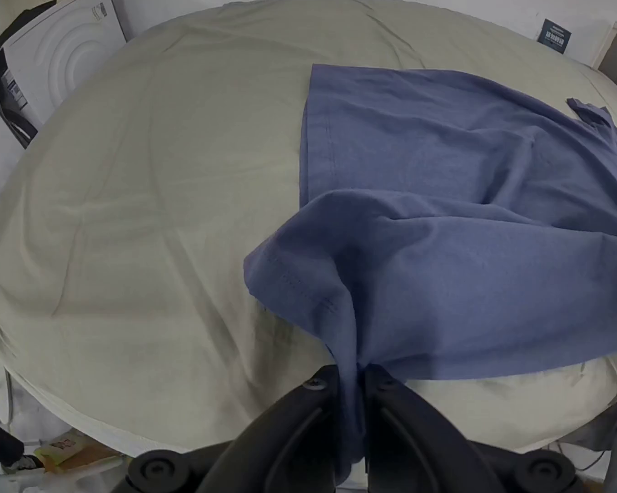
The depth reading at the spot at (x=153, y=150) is 9 inches.
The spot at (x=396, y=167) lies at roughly 7 inches from the camera.
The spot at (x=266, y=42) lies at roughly 13 inches from the camera.
